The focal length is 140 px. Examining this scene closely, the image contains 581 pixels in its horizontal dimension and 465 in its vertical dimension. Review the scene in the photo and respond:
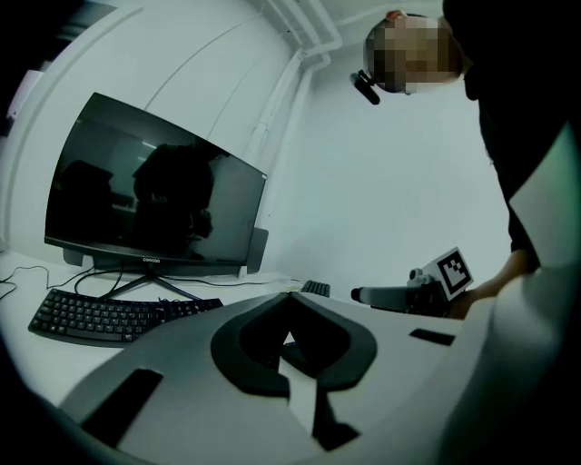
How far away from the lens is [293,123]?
81.6 cm

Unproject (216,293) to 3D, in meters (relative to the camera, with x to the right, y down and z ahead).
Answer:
(-0.251, 0.217, 0.409)

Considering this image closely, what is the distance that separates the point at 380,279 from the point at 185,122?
3.851ft

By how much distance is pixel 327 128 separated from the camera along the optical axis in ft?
3.081

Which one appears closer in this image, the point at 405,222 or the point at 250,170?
the point at 250,170

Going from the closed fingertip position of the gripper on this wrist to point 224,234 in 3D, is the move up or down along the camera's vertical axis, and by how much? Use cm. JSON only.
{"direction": "up", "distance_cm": 3.8}

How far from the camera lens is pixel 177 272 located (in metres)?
0.398

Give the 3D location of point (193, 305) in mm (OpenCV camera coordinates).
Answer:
(-239, 188, 273)

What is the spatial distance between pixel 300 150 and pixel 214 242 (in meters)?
1.007

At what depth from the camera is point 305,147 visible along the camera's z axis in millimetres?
1028

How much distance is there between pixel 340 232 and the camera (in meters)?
0.776

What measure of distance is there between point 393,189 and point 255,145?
0.773 meters

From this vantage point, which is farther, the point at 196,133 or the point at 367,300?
the point at 196,133

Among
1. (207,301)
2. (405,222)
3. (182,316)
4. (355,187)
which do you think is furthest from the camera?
(355,187)

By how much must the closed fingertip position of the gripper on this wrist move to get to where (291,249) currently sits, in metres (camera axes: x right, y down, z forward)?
(0.004, 0.081, 0.839)

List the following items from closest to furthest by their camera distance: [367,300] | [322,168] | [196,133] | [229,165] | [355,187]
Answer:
[367,300] → [229,165] → [196,133] → [355,187] → [322,168]

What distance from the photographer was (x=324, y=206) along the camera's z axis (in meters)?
0.860

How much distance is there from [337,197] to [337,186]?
0.249 ft

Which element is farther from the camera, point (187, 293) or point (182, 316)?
point (187, 293)

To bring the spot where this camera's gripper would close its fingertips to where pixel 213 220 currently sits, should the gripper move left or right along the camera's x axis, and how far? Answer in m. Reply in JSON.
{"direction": "left", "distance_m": 0.240}

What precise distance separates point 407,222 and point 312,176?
0.671 metres

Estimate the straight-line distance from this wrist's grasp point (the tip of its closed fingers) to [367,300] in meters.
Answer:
0.132

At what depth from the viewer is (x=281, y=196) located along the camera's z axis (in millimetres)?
932

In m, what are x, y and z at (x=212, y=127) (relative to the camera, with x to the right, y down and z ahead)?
(-0.360, -0.479, 0.499)

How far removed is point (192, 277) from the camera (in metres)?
0.445

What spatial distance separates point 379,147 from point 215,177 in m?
0.938

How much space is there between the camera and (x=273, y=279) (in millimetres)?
734
